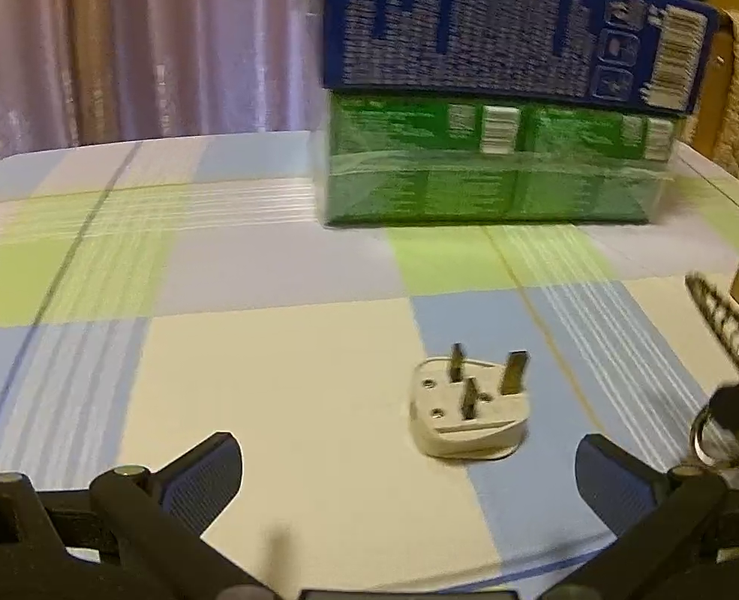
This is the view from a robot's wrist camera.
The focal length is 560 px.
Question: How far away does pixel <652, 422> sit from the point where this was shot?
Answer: 24.6 cm

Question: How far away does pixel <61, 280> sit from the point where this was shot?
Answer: 31.4 cm

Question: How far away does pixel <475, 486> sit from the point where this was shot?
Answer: 21.7 cm

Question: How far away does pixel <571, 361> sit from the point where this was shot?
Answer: 28.1 cm

